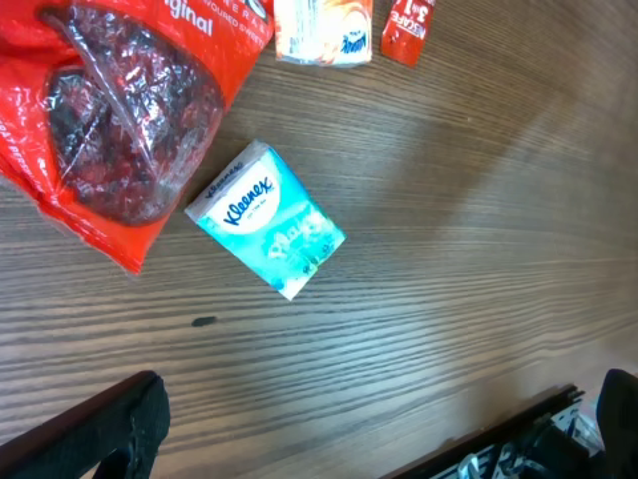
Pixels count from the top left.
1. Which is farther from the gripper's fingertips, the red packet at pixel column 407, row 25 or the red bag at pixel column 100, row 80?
red packet
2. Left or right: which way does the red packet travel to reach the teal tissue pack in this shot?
left
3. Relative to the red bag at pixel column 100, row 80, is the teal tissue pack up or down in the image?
down
